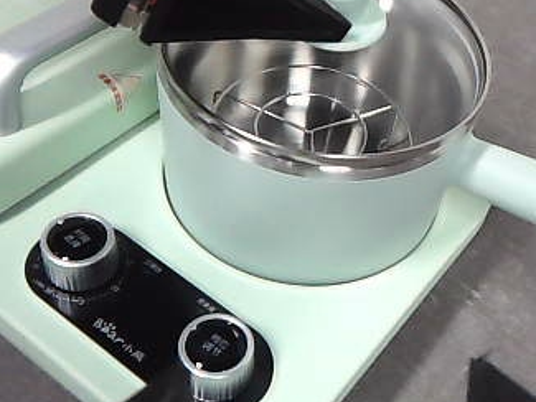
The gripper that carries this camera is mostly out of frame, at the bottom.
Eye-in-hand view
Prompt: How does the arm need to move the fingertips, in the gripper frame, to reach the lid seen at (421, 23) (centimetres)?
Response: Right: 4.7 cm, up: 2.3 cm and forward: 28.1 cm.

